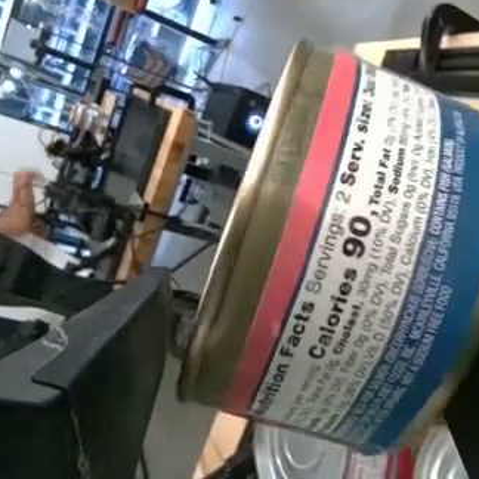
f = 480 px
<question>Compute the displacement from the fingertips to the held can seen at (377,249) in the end-effector frame.
A: 0.9 centimetres right, 2.4 centimetres down, 2.9 centimetres back B: 0.9 centimetres right, 2.4 centimetres up, 2.9 centimetres back</question>
<answer>B: 0.9 centimetres right, 2.4 centimetres up, 2.9 centimetres back</answer>
